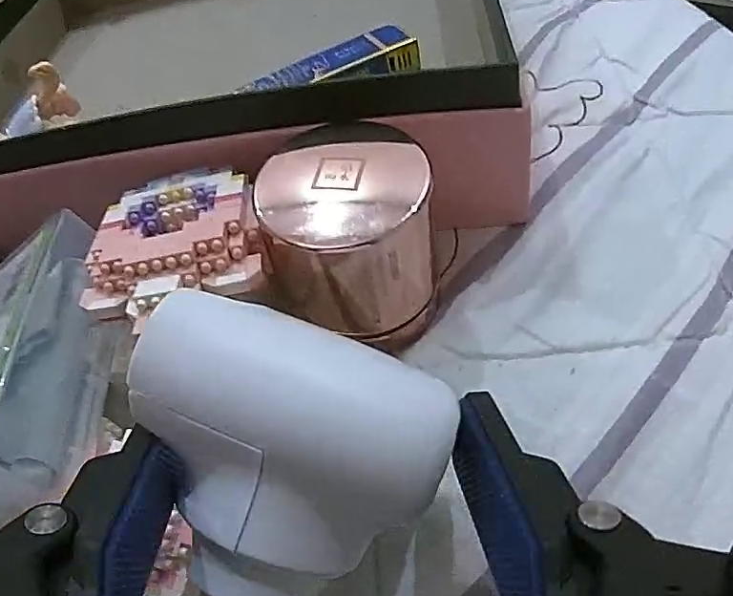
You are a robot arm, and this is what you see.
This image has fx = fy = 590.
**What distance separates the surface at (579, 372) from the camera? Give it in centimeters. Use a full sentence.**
From the lens, the surface at (579, 372) is about 15.0cm away.

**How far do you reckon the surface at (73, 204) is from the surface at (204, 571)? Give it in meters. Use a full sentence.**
The actual distance between the surface at (73, 204) and the surface at (204, 571) is close to 0.143m.

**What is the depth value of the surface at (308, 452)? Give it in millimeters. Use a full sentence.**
Looking through the camera, the surface at (308, 452) is about 91mm away.

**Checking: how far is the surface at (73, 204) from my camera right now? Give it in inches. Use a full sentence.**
The depth of the surface at (73, 204) is 7.3in.

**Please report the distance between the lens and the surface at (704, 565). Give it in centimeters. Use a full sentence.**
The surface at (704, 565) sits 7.0cm from the camera.

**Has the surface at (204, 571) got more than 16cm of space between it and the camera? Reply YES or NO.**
NO.

